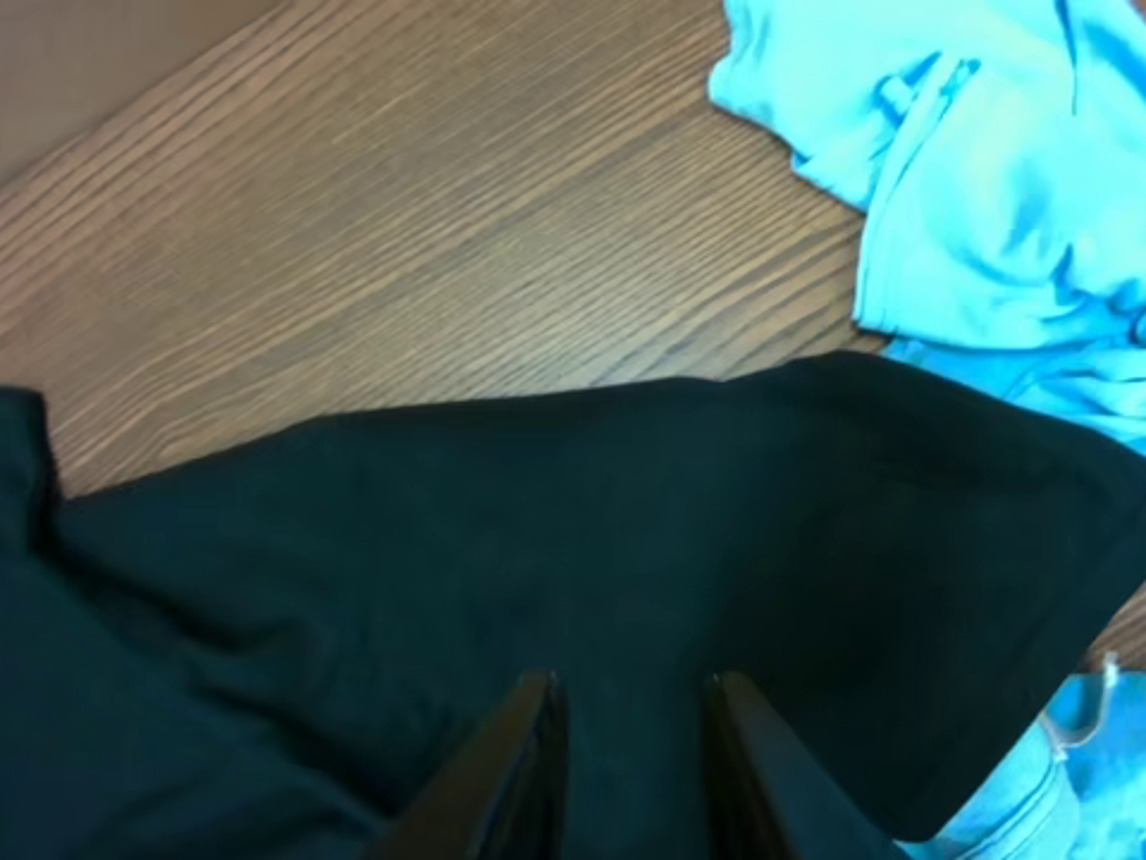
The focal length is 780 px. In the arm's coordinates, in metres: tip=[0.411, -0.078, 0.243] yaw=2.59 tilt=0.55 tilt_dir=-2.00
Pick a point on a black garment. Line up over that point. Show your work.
Black garment: at (199, 653)
Spot straight below the gripper: (676, 570)
Gap right in the picture: about -0.221 m
Gap up in the picture: about -0.042 m
Picture right, in the arm's axes = (cos(yaw), sin(yaw)) = (cos(2.59), sin(2.59)) = (-0.852, 0.524)
Picture up, in the arm's axes = (-sin(yaw), cos(yaw)) = (-0.524, -0.852)
Move = gap right * picture right + gap up * picture up = -0.221 * (-0.852, 0.524) + (-0.042) * (-0.524, -0.852) = (0.210, -0.080) m
Goal = tip + move = (0.411, -0.078) + (0.210, -0.080) = (0.621, -0.158) m
Distance to move = sqrt(0.210^2 + (-0.080)^2) = 0.225 m
Lined up before the move (within 0.02 m)? 0.225 >= 0.02, so no
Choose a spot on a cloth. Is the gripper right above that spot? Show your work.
Cloth: at (1092, 275)
Spot straight below the gripper: (676, 570)
Gap right in the picture: about 0.161 m
Gap up in the picture: about 0.116 m
Picture right, in the arm's axes = (cos(yaw), sin(yaw)) = (cos(2.59), sin(2.59)) = (-0.852, 0.524)
Picture up, in the arm's axes = (-sin(yaw), cos(yaw)) = (-0.524, -0.852)
Move = gap right * picture right + gap up * picture up = 0.161 * (-0.852, 0.524) + 0.116 * (-0.524, -0.852) = (-0.198, -0.014) m
Goal = tip + move = (0.411, -0.078) + (-0.198, -0.014) = (0.213, -0.092) m
Distance to move = sqrt((-0.198)^2 + (-0.014)^2) = 0.198 m
Lined up (within 0.02 m)? 0.198 >= 0.02, so no
